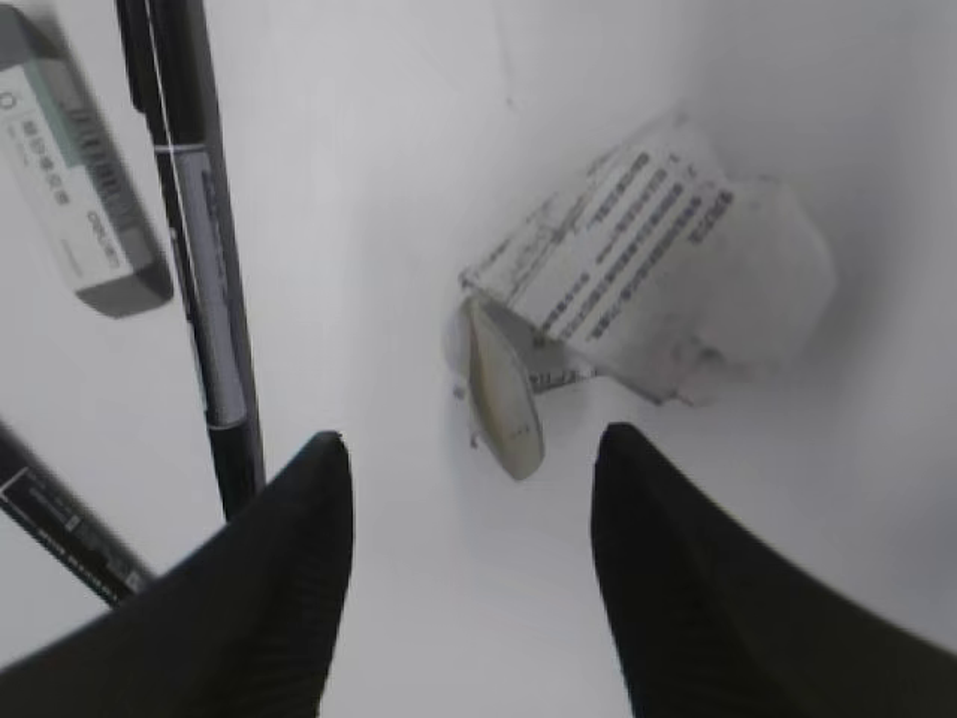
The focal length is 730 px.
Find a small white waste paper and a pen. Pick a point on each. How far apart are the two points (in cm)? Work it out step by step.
Small white waste paper: pixel (669, 277), depth ≈ 15.9 cm
Pen: pixel (165, 30), depth ≈ 13.9 cm
Gap across the image ≈ 11.0 cm
Depth gap = 15.9 − 13.9 = 2.0 cm
Total distance = √(gap across the image² + depth gap²) = √(11.0² + 2.0²) = 11.2 cm
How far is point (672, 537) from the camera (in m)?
0.085
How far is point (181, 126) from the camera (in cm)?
14.5
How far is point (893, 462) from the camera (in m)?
0.172
